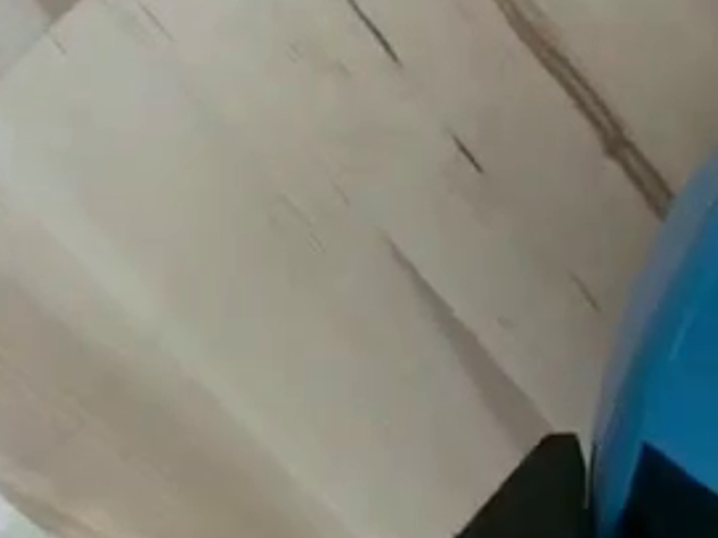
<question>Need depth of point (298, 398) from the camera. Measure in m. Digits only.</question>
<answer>0.168</answer>
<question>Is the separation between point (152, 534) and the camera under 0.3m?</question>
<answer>Yes</answer>
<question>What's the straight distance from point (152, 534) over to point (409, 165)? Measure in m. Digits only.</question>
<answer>0.090</answer>
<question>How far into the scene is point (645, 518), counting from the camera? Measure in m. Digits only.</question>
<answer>0.076</answer>
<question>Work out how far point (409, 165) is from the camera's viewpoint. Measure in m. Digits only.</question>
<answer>0.154</answer>
